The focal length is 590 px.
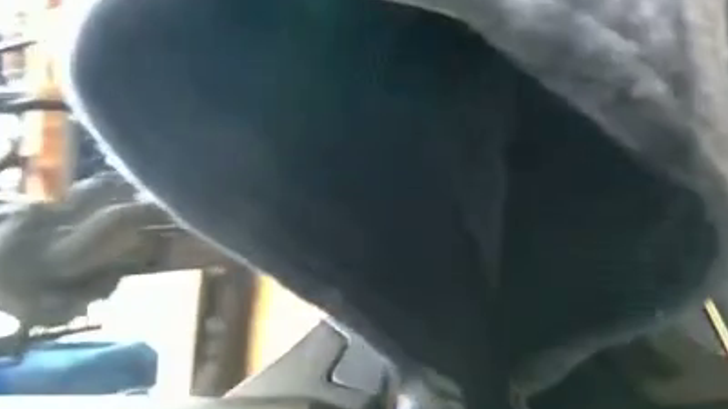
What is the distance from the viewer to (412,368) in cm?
7.2

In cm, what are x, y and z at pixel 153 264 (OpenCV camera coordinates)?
(-13.3, 3.8, 39.6)

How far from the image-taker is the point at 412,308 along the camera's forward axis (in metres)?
0.078

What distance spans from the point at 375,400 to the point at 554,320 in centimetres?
3.2

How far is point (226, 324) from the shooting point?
18.16 inches

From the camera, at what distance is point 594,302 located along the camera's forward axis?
0.077 m

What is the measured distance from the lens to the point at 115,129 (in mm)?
71

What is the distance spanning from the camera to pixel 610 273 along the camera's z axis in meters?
0.078

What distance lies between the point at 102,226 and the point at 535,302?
33.5 centimetres

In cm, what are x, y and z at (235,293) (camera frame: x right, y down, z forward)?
(-9.5, 6.6, 45.9)

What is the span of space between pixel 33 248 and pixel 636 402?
0.369 meters

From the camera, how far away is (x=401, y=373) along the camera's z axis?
6.8 cm

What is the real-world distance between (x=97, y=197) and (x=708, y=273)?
36.8cm

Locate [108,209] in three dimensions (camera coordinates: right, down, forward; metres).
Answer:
(-0.153, 0.003, 0.373)

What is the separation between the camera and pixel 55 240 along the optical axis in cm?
36.2

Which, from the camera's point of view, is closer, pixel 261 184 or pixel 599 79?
pixel 599 79

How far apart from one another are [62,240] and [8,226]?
0.099 ft

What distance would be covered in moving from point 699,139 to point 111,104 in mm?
63

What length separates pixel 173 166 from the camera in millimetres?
75
